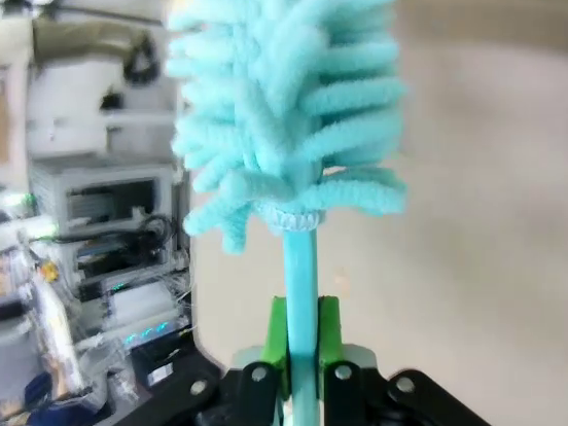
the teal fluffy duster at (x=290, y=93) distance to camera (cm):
9.3
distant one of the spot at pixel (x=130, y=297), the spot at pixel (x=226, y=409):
spot at pixel (x=130, y=297)
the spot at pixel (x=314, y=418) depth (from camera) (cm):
11.9
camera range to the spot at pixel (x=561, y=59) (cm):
20.4
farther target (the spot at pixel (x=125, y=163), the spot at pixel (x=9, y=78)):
spot at pixel (x=125, y=163)
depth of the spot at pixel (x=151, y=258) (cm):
193.5
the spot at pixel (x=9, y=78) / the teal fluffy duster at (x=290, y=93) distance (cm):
182.4
